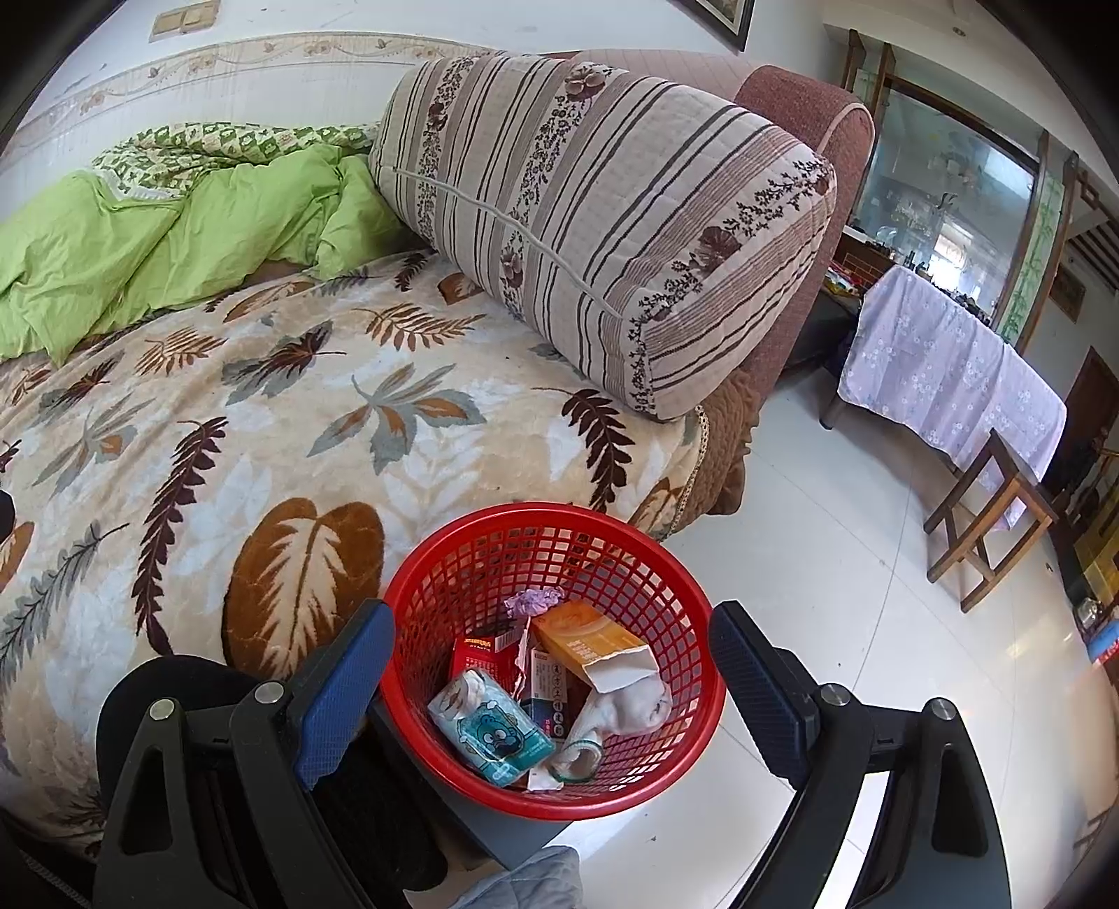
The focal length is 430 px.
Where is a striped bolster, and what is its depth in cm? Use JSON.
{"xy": [608, 209], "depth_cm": 34.2}
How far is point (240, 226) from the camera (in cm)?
49.2
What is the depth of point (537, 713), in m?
0.275
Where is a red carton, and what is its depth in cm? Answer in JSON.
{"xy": [480, 646], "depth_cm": 33.2}
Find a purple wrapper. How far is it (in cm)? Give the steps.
Location: (534, 600)
Edges: (506, 610), (562, 592)
Apparent size = √((562 − 506)² + (610 − 592)²) = 59 px
True size ≈ 4.8 cm
Distance from the camera = focal length × true size / apparent size = 430 × 4.8 / 59 = 35.0 cm
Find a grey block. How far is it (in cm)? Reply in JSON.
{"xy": [483, 819], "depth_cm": 27.5}
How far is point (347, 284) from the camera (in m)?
0.581
